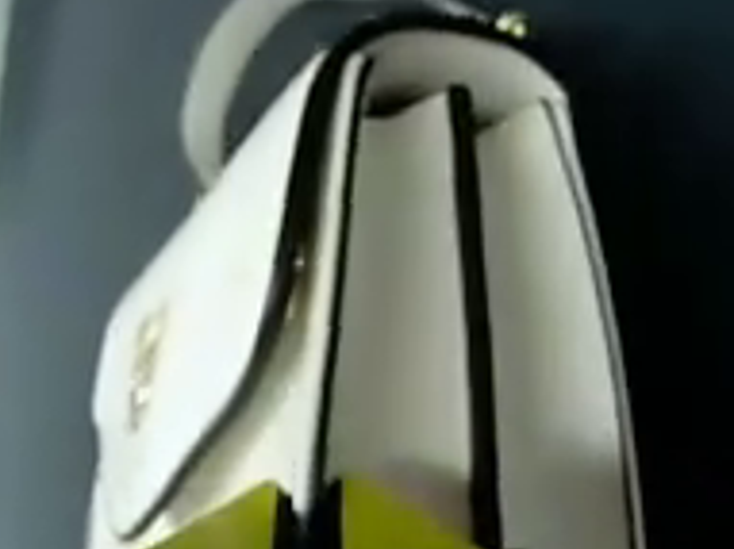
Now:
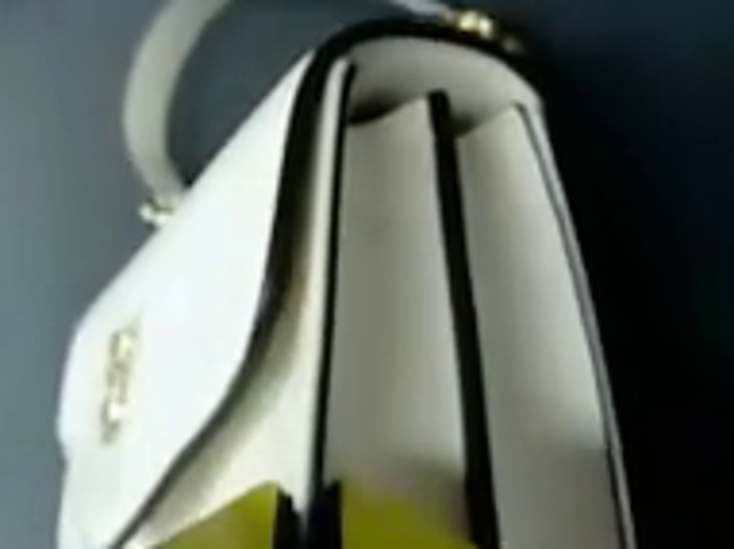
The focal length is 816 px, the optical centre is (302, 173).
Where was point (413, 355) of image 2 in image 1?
moved
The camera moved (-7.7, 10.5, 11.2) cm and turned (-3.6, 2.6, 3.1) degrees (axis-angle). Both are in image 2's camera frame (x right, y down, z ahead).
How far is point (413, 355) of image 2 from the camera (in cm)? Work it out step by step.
Same point in image 1: it moved, so can't triangulate
Depth by eye ≈ 12.6 cm
